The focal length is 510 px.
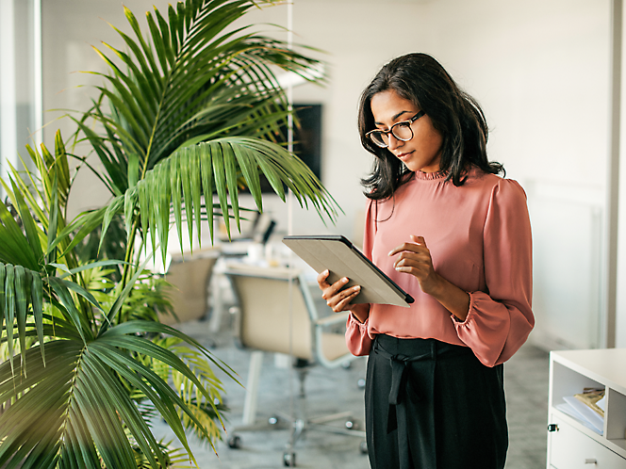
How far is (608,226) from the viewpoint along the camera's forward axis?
2.48m

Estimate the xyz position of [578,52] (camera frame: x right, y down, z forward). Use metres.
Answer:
(1.27, -0.87, 2.45)

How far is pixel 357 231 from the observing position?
2361mm

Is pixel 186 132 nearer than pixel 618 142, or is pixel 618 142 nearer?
pixel 186 132

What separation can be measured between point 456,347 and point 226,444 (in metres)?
1.60

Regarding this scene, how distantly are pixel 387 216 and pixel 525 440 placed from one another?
1.74 m

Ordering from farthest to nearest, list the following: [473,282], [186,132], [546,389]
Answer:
[546,389] > [186,132] > [473,282]

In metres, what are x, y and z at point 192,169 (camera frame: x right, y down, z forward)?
(-0.27, -0.14, 1.13)

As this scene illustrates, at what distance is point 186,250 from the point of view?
2.35 meters

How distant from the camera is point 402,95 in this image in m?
1.10

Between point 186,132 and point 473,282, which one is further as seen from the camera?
point 186,132

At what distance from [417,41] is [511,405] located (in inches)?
73.2

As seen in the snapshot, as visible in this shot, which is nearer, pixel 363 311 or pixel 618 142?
pixel 363 311

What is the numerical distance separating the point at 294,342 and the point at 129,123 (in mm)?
1301

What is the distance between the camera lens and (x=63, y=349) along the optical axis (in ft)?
3.39

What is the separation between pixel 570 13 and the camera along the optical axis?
244 centimetres

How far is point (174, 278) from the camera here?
2.37m

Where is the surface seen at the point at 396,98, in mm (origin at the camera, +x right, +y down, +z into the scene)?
(181, -296, 1109)

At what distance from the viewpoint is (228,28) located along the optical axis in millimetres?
2363

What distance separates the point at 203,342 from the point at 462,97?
1.80 meters

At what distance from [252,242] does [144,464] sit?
1263mm

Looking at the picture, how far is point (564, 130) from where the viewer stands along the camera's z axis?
2516 mm

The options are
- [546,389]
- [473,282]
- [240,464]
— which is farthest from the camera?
[546,389]
